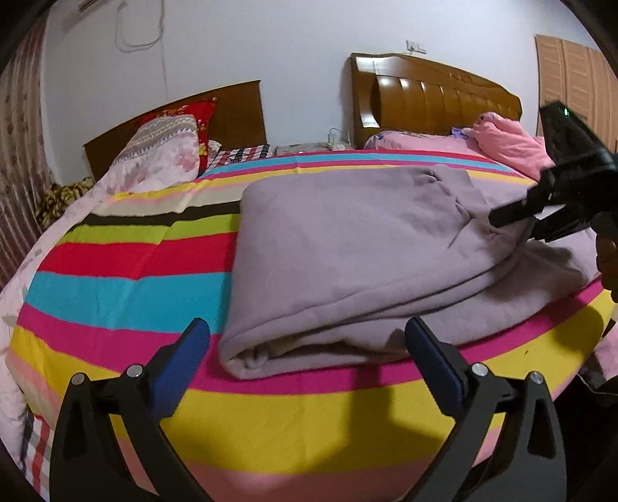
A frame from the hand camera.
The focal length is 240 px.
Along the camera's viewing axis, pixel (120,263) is 0.216 m out.
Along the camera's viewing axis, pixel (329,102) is 1.372 m out.
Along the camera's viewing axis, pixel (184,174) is 0.892 m out.
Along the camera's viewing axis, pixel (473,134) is 1.097 m out.
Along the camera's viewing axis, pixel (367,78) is 1.196 m out.
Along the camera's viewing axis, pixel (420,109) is 1.276 m out.
